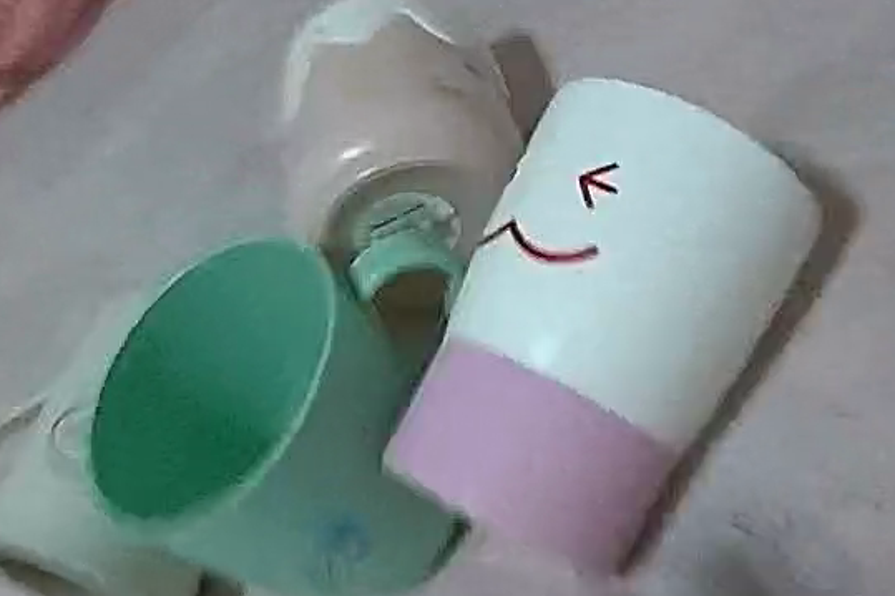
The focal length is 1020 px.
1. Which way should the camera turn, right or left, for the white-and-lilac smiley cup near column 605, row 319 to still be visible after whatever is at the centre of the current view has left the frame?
right
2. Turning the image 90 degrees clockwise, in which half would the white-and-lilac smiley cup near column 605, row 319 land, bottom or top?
bottom
